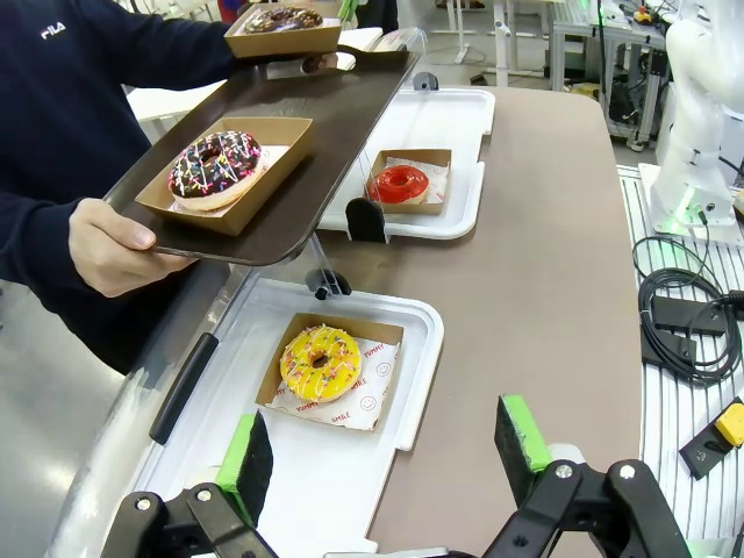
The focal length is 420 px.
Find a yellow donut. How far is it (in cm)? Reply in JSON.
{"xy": [321, 360], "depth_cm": 47.5}
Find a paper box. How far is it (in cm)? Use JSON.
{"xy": [357, 409], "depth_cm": 45.1}
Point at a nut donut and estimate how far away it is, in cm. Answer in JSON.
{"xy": [215, 169], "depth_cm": 31.1}
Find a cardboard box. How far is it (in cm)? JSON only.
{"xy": [319, 40], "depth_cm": 42.2}
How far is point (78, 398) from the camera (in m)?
1.661
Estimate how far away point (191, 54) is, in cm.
54.9
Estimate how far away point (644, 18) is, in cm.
158.4
